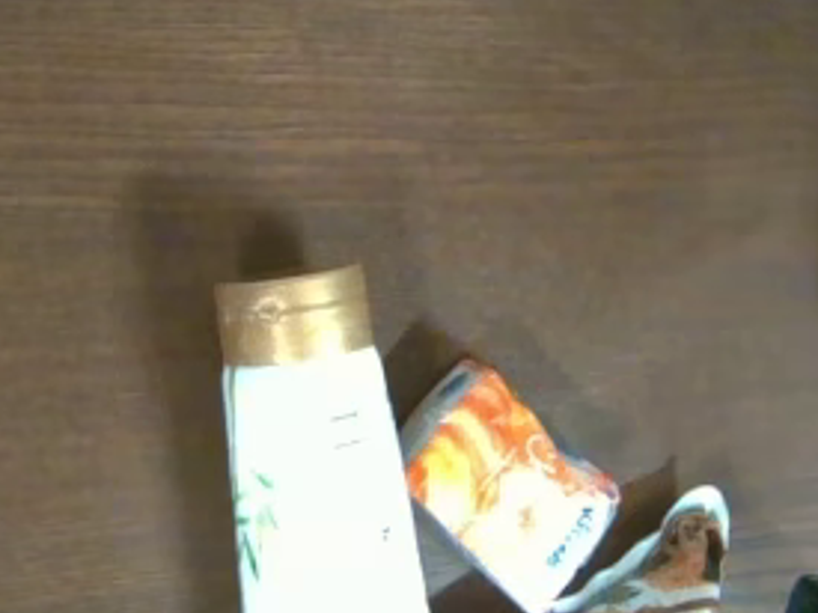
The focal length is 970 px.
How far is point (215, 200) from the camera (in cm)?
32.8
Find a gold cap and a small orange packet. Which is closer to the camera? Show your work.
Gold cap: at (292, 319), depth ≈ 28.8 cm
Small orange packet: at (525, 504), depth ≈ 32.4 cm
Comparison: 28.8 < 32.4
Answer: gold cap
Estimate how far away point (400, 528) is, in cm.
30.1
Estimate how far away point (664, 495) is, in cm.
37.0
